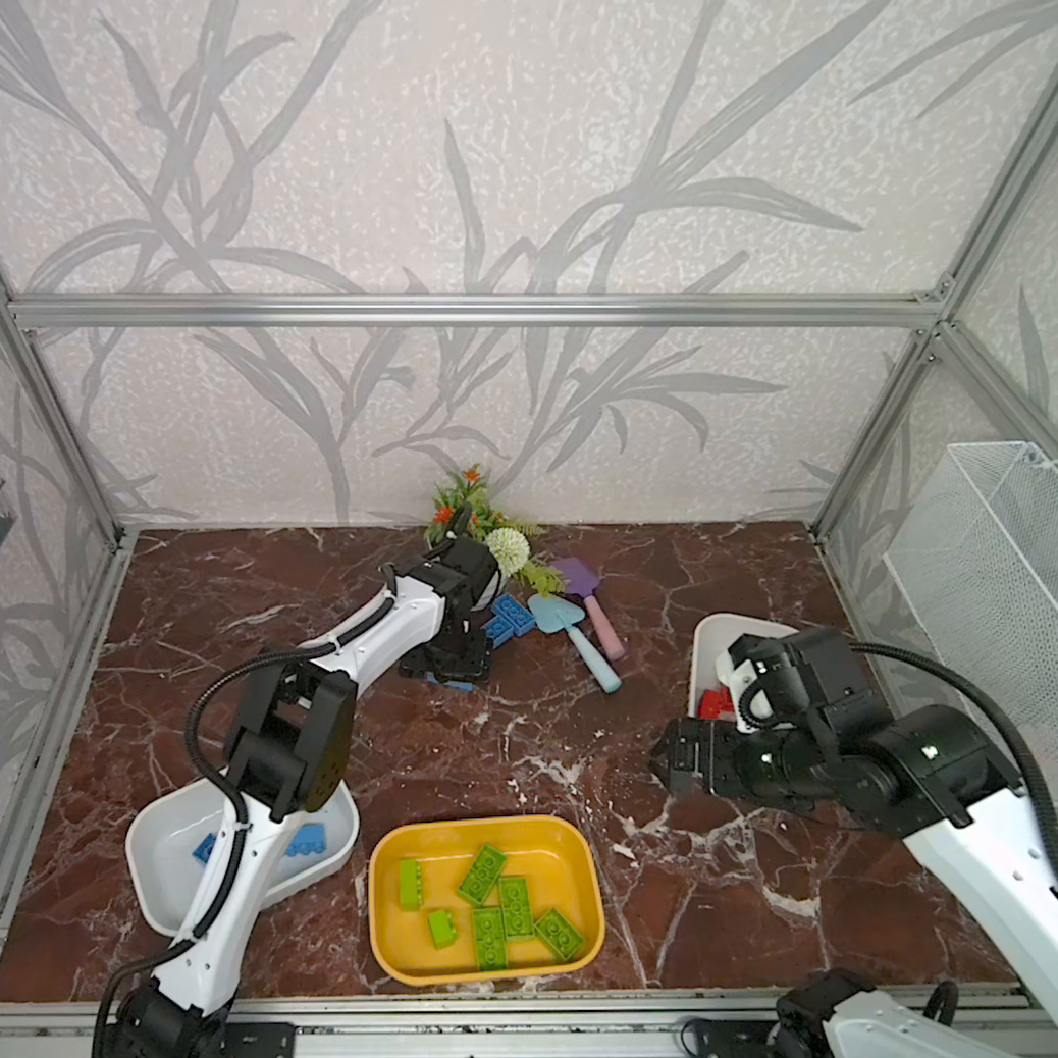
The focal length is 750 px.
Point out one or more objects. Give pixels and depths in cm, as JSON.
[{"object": "green lego pair", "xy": [513, 919], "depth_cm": 81.9}, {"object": "green lego", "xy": [480, 876], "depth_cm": 85.2}, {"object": "green lego row", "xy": [442, 928], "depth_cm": 81.0}, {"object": "purple pink toy shovel", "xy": [580, 577], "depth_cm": 116.2}, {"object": "teal toy shovel", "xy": [551, 615], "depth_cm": 109.0}, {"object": "yellow tray", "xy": [454, 899], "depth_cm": 84.6}]
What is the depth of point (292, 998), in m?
0.799
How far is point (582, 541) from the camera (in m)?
1.216
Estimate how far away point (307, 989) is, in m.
0.799
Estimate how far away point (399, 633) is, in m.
0.715
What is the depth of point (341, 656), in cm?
65.5
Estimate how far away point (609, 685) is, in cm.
102.8
